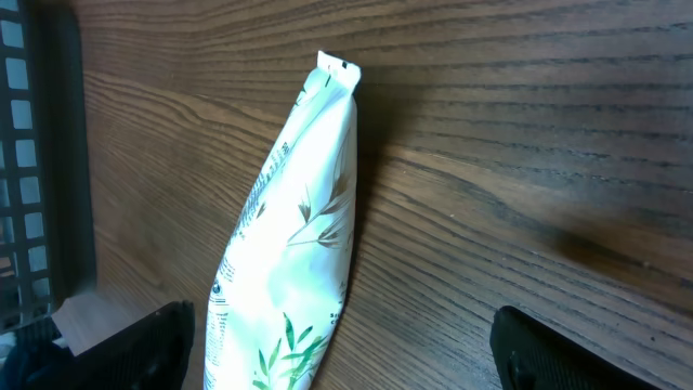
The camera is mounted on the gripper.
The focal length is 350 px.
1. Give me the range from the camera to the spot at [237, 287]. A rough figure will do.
142 millimeters
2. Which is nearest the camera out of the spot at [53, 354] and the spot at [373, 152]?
the spot at [373, 152]
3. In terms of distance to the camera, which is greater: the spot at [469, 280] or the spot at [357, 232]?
the spot at [357, 232]
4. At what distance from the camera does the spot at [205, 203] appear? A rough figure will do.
243 millimeters
